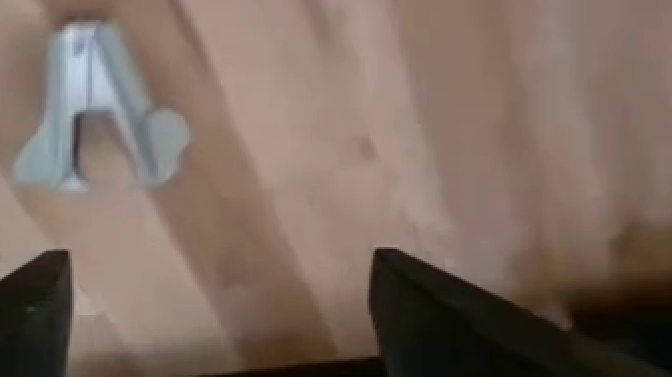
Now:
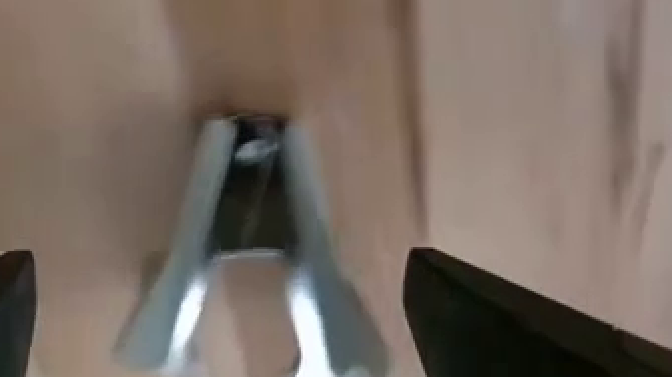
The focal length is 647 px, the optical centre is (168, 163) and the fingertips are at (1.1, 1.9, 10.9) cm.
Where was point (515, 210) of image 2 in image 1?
[265, 56]
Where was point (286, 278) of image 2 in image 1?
[115, 121]
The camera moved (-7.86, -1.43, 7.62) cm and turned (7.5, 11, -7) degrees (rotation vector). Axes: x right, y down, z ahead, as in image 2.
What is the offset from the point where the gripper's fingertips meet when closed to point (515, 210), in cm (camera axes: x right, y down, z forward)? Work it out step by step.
In image 1: (265, 56)
Lens distortion: small
Without the rotation = (265, 56) rotated by (-7.5, -11, 7) degrees = (147, 147)
Disparity in x = 147 − 515 = -368 px
Pixels from centre = 147 − 168 = -21 px
Depth = (focal length × move right − pixels from centre × move ahead) / disparity = (647 × (-7.86) − (-21) × 7.62) / (-368) = (-5085.42 − (-160.02)) / (-368) = -4925.4 / (-368) = 13.4 cm
Right of the camera = (x − centre x) × depth / focal length = (515 − 168) × 13.4 / 647 = 7.2 cm
Down from the camera = (y − centre y) × depth / focal length = (210 − 163) × 13.4 / 647 = 1.0 cm
From the fingertips = (right, down, depth) − fingertips = (7.2, 1.0, 13.4) − (1.1, 1.9, 10.9) = (6.1, -0.9, 2.5) cm
Between the fingers? no
